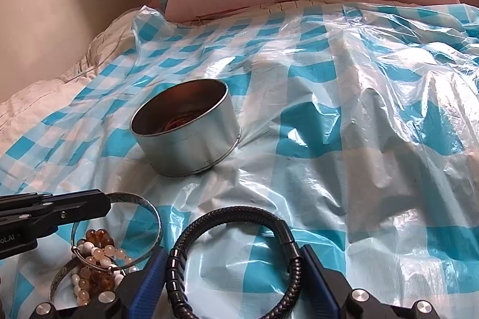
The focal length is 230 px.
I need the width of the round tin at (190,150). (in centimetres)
8.8
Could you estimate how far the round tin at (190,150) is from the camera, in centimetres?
18.7
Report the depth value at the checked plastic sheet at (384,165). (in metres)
0.130
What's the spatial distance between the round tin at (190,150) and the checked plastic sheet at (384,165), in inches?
5.8
